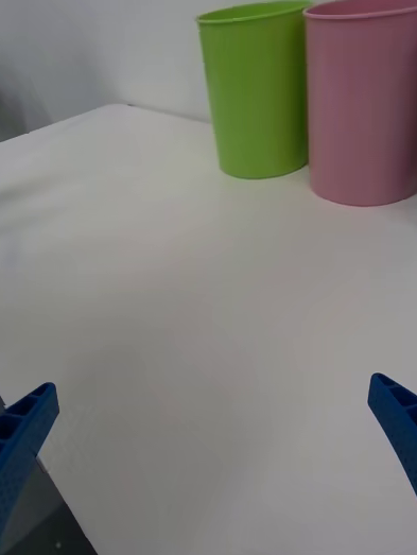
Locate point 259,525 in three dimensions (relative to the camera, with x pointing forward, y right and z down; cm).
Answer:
(25.9, 3.2, 15.5)

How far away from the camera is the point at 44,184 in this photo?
74.4cm

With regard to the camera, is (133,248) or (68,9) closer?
(133,248)

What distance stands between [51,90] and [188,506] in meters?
1.427

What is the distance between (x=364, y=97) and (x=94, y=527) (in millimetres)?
479

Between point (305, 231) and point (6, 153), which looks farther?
point (6, 153)

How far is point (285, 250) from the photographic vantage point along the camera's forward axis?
485 mm

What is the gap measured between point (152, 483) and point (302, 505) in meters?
0.102

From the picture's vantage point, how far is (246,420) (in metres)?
0.319

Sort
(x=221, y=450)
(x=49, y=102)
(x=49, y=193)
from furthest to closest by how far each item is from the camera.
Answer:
(x=49, y=102) → (x=49, y=193) → (x=221, y=450)

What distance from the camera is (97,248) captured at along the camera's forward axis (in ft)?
1.792

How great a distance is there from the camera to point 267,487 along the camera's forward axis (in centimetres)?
27.7

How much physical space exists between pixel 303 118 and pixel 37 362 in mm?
483

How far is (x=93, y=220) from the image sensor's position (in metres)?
0.610

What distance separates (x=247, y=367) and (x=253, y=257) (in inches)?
6.38

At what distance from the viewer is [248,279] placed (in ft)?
1.486

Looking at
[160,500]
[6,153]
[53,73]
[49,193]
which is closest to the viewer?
[160,500]

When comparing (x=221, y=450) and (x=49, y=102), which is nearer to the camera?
(x=221, y=450)

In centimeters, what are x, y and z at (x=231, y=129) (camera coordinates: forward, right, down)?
(61.2, 3.4, -21.8)

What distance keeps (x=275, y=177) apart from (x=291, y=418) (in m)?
0.418

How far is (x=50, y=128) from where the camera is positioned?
1.021 metres

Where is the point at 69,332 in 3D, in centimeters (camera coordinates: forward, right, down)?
(42.5, -14.1, 5.6)

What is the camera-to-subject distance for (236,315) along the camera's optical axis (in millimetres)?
411
